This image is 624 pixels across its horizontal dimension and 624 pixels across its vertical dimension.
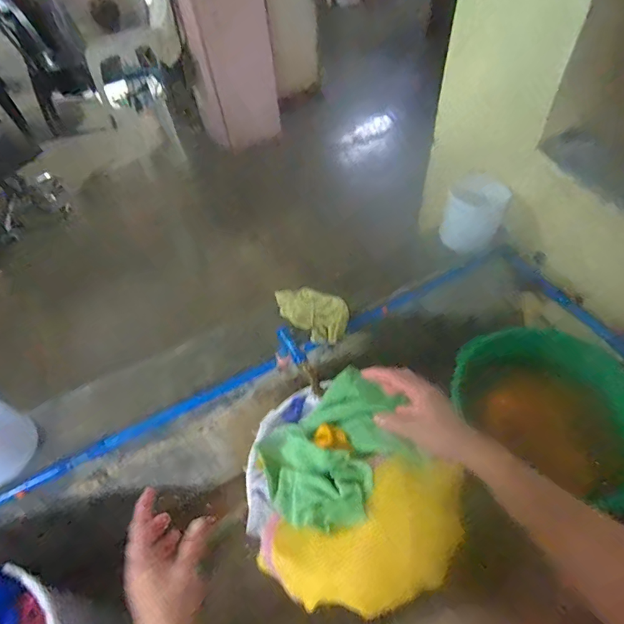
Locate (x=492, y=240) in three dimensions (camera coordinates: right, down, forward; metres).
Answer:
(0.494, -0.196, 1.151)

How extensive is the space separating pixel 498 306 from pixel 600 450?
0.451 meters

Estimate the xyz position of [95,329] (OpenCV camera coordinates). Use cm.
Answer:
(-130.1, 10.7, 253.0)

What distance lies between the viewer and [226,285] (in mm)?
2817

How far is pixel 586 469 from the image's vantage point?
1113 mm

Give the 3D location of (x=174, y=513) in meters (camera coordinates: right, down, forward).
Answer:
(-0.392, 0.574, 1.198)

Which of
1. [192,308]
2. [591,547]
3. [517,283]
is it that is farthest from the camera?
[192,308]

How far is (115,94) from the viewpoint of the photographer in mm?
2322

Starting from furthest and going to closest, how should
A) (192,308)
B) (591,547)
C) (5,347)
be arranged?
(192,308)
(5,347)
(591,547)

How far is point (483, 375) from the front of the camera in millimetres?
1218

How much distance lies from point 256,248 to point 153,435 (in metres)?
1.966

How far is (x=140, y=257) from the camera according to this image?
263.4 centimetres

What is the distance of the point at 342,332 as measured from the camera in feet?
3.497

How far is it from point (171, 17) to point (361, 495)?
2.605 m

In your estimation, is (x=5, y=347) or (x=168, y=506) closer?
(x=168, y=506)

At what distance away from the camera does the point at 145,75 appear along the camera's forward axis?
235.8 cm

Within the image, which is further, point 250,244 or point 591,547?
point 250,244

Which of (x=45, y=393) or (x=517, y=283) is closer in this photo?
(x=517, y=283)

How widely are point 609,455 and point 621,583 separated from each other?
866mm

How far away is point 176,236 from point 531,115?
2.190 meters

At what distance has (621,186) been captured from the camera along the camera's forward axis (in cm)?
101.6

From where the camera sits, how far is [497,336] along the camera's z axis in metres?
1.182

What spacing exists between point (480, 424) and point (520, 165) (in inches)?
28.66
